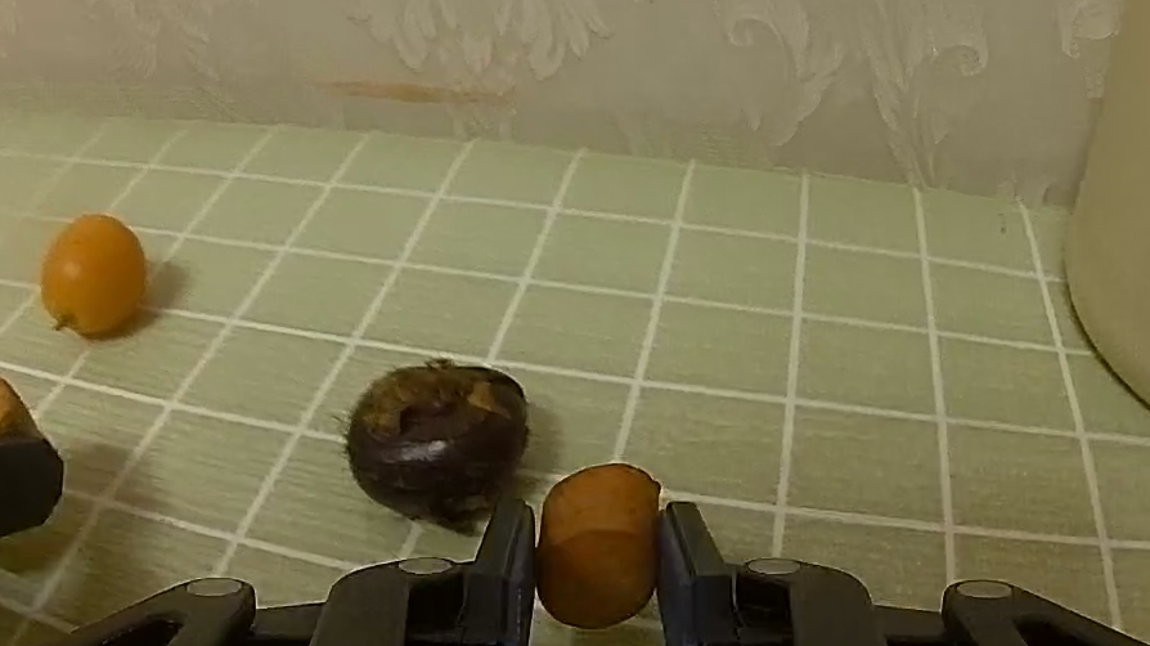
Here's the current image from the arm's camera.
<question>For someone standing across from the camera and looking straight back at it, is the small orange at pixel (93, 272) to the left or right of the dark brown fruit at pixel (436, 435)?</question>
<answer>right</answer>
<question>Cropping steadily from the left border, which object starts losing pixels first: the small orange at pixel (93, 272) or the dark brown fruit at pixel (436, 435)?</question>
<answer>the small orange</answer>
